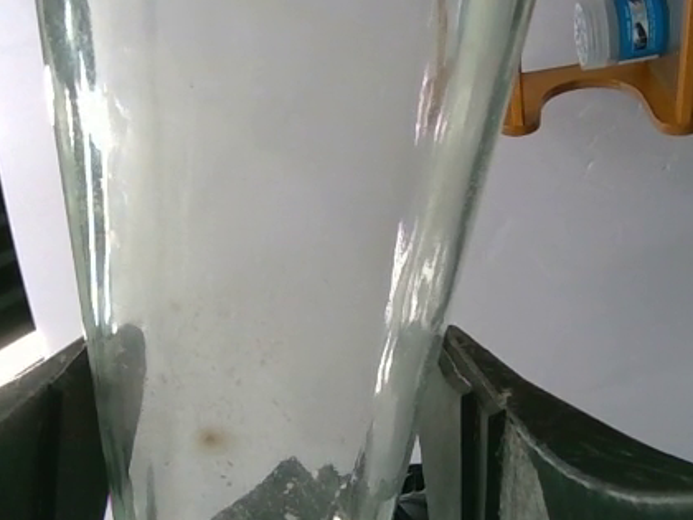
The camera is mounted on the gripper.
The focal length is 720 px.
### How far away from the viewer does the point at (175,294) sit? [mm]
102 millimetres

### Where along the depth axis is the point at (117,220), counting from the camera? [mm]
97 millimetres

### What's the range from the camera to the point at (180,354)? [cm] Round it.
11 centimetres

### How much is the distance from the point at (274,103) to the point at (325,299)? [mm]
30 millimetres

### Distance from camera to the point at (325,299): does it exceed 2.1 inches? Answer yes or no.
Yes

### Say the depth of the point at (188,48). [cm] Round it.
9 centimetres

